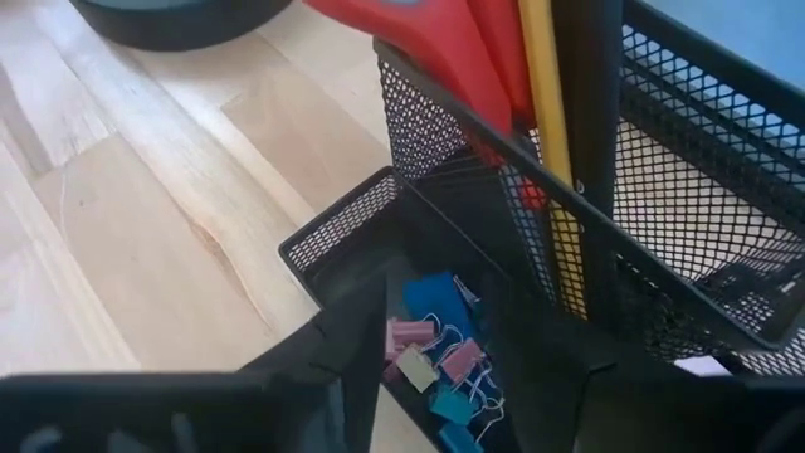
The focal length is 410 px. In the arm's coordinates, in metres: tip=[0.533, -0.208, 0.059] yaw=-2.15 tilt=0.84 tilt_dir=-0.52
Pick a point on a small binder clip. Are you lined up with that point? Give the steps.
Small binder clip: pixel (462, 359)
Spot straight below the gripper: (438, 339)
Offset right in the image ≈ 0.009 m
Offset up in the image ≈ -0.008 m
Image right, in the arm's axes = (cos(yaw), sin(yaw)) = (cos(-2.15), sin(-2.15)) = (-0.547, -0.837)
Image up, in the arm's axes = (-sin(yaw), cos(yaw)) = (0.837, -0.547)
Move = offset right × image right + offset up × image up = 0.009 × (-0.547, -0.837) + (-0.008) × (0.837, -0.547) = (-0.012, -0.003) m
Goal = tip + move = (0.533, -0.208) + (-0.012, -0.003) = (0.521, -0.211) m
Length of the move = √((-0.012)² + (-0.003)²) = 0.012 m
Lined up (within 0.02 m)? 0.012 < 0.02, so yes
